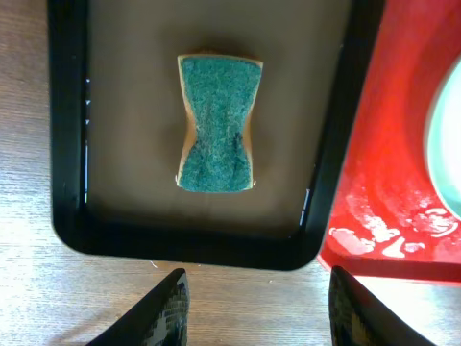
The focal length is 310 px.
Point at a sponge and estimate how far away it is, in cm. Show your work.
Location: (218, 77)
Edges: (219, 192), (220, 55)
Span in pixels = sqrt((220 - 219)^2 + (192 - 55)^2) = 137 px
Real span: about 9.1 cm
Distance from the camera = focal length * real span / span in pixels = 310 * 9.1 / 137 = 20.6 cm
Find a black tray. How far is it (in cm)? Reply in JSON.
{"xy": [94, 235], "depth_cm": 23.2}
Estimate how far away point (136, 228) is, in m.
0.249
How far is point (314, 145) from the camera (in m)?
0.245
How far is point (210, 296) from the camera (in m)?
0.282
